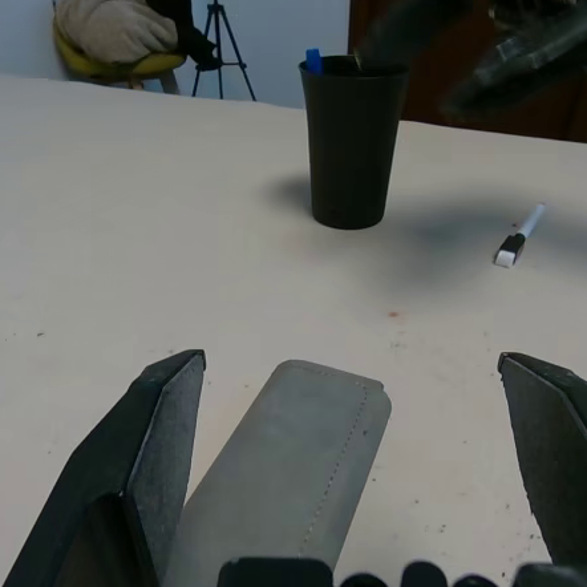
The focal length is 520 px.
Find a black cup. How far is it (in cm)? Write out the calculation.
Position in the image: (353, 106)
Edge pixels: (308, 142), (395, 142)
Size in pixels = 395 − 308 = 87 px
Actual size ≈ 6.3 cm
Depth = focal length × actual size ÷ size in pixels = 520 × 6.3 ÷ 87 = 37.7 cm
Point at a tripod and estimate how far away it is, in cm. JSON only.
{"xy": [215, 16], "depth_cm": 199.4}
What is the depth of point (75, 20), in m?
1.415
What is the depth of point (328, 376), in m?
0.234
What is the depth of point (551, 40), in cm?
24.1
